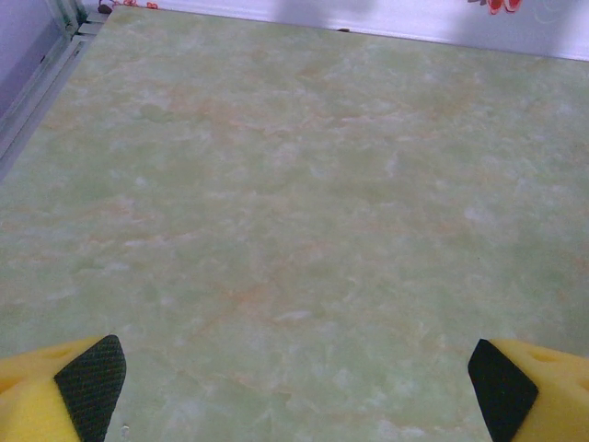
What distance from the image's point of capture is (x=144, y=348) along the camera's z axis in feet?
0.931

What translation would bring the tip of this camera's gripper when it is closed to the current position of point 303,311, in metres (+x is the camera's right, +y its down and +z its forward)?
(0.006, 0.048, 0.214)

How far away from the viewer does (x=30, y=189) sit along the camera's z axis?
13.85 inches

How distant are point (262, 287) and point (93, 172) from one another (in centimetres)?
21.4

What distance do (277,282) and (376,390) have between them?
0.119 metres

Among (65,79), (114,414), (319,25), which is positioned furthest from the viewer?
(319,25)

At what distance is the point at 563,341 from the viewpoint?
0.313 meters

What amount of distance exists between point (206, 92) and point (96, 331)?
11.65 inches

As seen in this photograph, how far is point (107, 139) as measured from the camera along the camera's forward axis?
39.2 centimetres

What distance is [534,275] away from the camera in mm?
344

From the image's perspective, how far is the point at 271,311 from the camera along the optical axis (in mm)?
307

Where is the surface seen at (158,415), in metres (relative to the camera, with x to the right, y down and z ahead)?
(-0.099, 0.142, 0.261)

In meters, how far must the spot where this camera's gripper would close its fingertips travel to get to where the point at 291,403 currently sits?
0.207

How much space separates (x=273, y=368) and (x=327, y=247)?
11.9 cm

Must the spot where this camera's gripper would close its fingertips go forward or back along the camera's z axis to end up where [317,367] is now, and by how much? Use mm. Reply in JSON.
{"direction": "forward", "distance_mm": 191}

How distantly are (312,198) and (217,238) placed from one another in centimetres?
10.4

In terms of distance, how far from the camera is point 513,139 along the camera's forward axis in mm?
442

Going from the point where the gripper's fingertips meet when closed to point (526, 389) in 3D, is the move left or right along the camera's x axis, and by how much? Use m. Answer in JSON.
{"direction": "right", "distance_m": 0.049}

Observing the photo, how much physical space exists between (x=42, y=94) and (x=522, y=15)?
0.643 meters

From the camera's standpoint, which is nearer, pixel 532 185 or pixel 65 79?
pixel 532 185

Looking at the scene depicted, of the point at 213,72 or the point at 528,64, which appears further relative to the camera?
the point at 528,64

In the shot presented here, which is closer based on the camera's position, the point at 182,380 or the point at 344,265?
the point at 182,380

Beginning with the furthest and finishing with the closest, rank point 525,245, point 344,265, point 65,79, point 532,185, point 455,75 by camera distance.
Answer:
point 455,75 > point 65,79 > point 532,185 > point 525,245 > point 344,265

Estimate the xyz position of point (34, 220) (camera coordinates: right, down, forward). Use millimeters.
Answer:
(-243, 0, 335)

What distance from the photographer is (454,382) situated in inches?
11.35

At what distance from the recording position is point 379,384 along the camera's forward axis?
284 mm

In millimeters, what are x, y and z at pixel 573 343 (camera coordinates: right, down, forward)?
(244, 107, 313)
